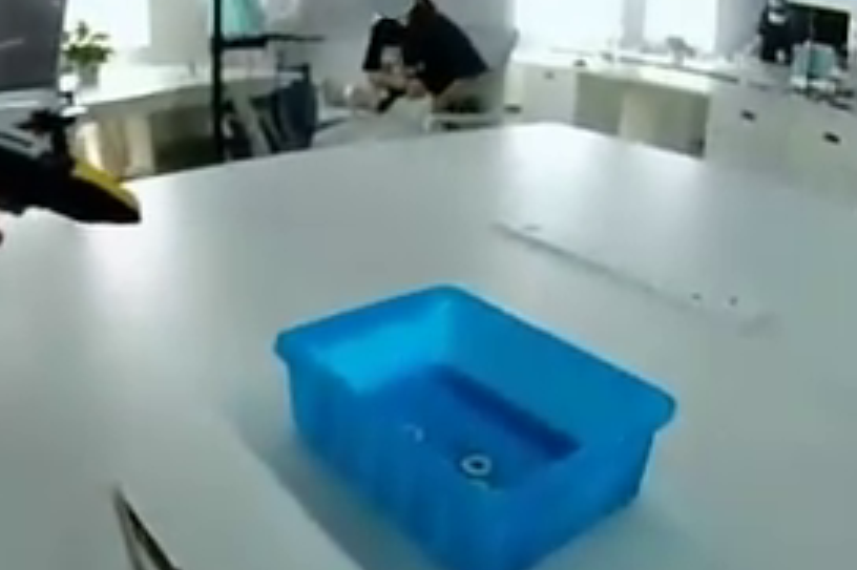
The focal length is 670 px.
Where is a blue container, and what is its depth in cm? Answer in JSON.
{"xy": [471, 423], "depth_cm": 35.9}
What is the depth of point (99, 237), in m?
0.650
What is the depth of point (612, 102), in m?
3.112
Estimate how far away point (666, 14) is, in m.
4.577
